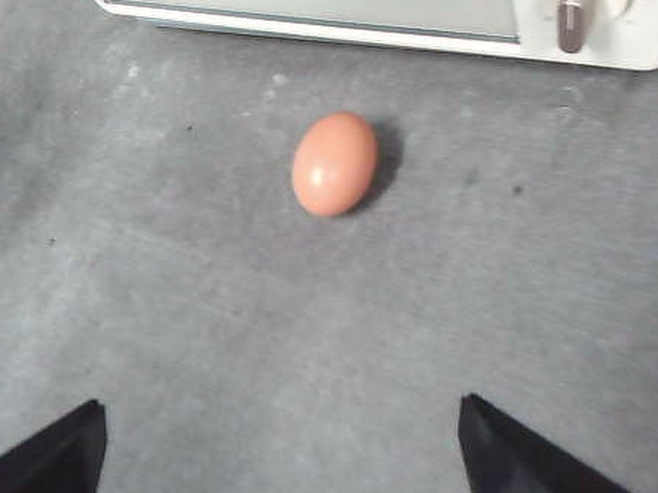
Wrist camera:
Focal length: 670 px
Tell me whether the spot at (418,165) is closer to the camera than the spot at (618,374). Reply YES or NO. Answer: NO
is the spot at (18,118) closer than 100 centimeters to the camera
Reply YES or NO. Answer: YES
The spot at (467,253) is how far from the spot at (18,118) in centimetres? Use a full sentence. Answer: The 3D distance between the spot at (18,118) and the spot at (467,253) comes to 36.4 centimeters.
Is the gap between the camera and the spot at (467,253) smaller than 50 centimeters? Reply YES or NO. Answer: YES
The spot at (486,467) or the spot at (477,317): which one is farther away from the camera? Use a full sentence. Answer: In terms of distance to the camera, between the spot at (486,467) and the spot at (477,317) the larger belongs to the spot at (477,317).
